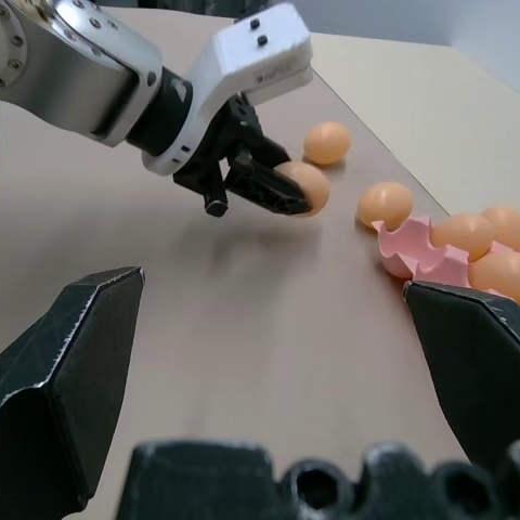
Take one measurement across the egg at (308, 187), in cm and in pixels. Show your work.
Actual size ≈ 4.2 cm
Opposite edges: (294, 161), (321, 210)
Size in the image = sqrt((321 - 294)^2 + (210 - 161)^2) = 56 px
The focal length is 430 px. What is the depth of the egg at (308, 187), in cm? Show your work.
Depth = focal length * actual size / size in the image = 430 * 4.2 / 56 = 32.2 cm
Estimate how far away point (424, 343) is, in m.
0.097
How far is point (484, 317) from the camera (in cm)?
7.3
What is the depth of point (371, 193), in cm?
35.6
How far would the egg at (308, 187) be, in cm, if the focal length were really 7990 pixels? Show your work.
Depth = focal length * actual size / size in the image = 7990 * 4.2 / 56 = 599.2 cm
